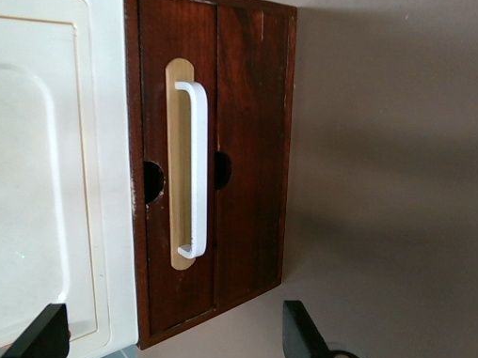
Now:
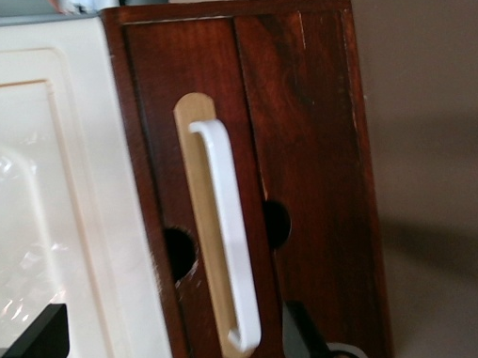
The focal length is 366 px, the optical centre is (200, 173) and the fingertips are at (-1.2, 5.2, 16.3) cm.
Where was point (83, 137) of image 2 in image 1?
[94, 77]
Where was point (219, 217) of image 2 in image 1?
[191, 160]
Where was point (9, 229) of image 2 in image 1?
[26, 143]
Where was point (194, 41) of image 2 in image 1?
[187, 17]
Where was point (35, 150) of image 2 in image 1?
[56, 81]
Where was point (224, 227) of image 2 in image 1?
[193, 165]
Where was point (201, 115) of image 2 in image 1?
[184, 77]
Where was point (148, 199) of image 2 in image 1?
[136, 136]
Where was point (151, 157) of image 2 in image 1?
[142, 103]
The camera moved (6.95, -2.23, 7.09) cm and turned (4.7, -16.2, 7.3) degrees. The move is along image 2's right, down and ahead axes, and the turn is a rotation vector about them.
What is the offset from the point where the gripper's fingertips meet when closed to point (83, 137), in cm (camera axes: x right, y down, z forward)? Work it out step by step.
Same point in image 1: (94, 77)
Lens distortion: small
With the camera's turn undone = (94, 77) rotated by (-4.7, 16.2, -7.3) degrees = (192, 119)
Disparity in x = 192 - 83 = 109 px
Pixels from centre = 192 - 200 = -8 px
Depth = (focal length × move right - pixels from centre × move ahead) / disparity = (366 × 6.95 - (-8) × 7.09) / 109 = (2543.7 - (-56.72)) / 109 = 2600.42 / 109 = 23.9 cm
Right of the camera = (x - centre x) × depth / focal length = (83 - 200) × 23.9 / 366 = -7.6 cm
Down from the camera = (y - centre y) × depth / focal length = (137 - 173) × 23.9 / 366 = -2.4 cm
From the fingertips = (right, down, depth) - fingertips = (-7.6, -2.4, 23.9) - (-1.2, 5.2, 16.3) = (-6.4, -7.6, 7.6) cm
If I closed now, would that point be between the fingertips? no
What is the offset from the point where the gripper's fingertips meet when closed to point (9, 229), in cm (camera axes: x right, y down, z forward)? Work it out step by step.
Same point in image 1: (26, 143)
Lens distortion: small
With the camera's turn undone = (26, 143) rotated by (-4.7, 16.2, -7.3) degrees = (140, 189)
Disparity in x = 140 - 9 = 131 px
Pixels from centre = 140 - 200 = -60 px
Depth = (focal length × move right - pixels from centre × move ahead) / disparity = (366 × 6.95 - (-60) × 7.09) / 131 = (2543.7 - (-425.4)) / 131 = 2969.1 / 131 = 22.7 cm
Right of the camera = (x - centre x) × depth / focal length = (9 - 200) × 22.7 / 366 = -11.8 cm
Down from the camera = (y - centre y) × depth / focal length = (229 - 173) × 22.7 / 366 = 3.5 cm
From the fingertips = (right, down, depth) - fingertips = (-11.8, 3.5, 22.7) - (-1.2, 5.2, 16.3) = (-10.6, -1.7, 6.4) cm
If I closed now, would that point be between the fingertips? no
